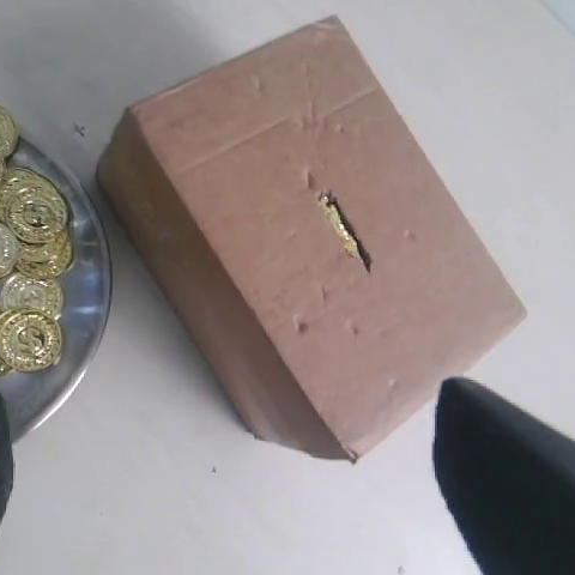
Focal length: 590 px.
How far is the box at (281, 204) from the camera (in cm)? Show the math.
Physical size ≈ 19.0 cm
Edges: (198, 75), (414, 411)
Apparent size = √((414 - 198)² + (411 - 75)²) = 399 px
Distance = focal length × physical size / apparent size = 590 × 19.0 / 399 = 28.1 cm
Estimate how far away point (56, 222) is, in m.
0.347
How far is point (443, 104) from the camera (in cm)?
47.3
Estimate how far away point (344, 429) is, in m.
0.266
